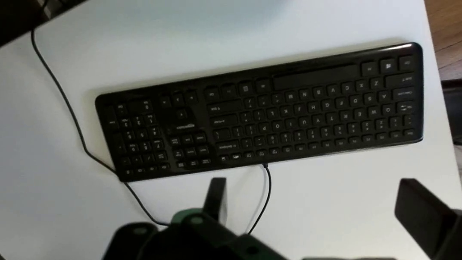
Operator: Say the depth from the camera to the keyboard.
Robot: 0.430 metres
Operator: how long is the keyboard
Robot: 0.448 metres
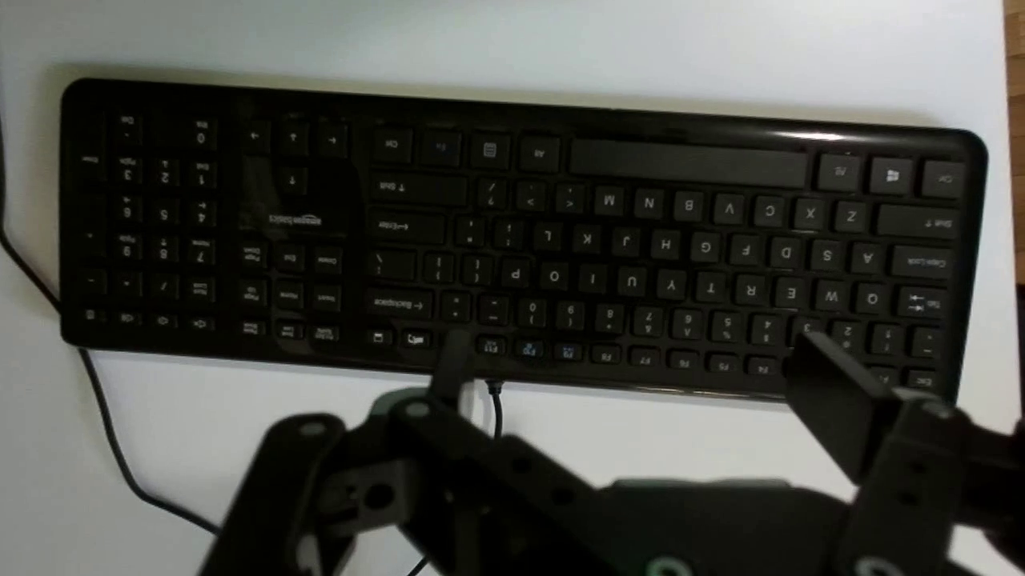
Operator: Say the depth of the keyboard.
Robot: 0.292 metres
